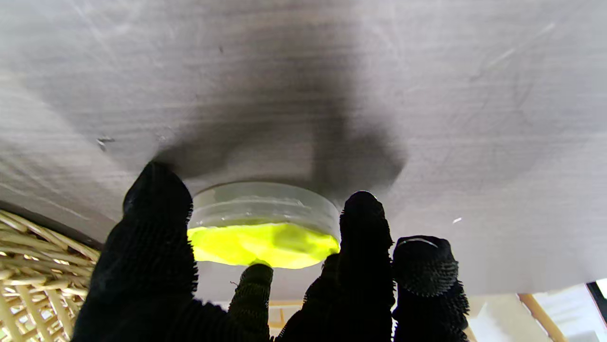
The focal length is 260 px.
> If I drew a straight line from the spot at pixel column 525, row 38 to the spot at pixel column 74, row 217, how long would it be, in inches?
8.5
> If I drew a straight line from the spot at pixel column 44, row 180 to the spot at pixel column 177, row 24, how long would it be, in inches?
4.3
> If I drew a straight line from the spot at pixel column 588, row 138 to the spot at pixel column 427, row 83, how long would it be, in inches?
3.0
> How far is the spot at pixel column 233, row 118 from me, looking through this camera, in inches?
3.3
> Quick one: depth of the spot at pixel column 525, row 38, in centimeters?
6.1
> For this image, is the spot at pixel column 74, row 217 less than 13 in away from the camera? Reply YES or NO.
YES.
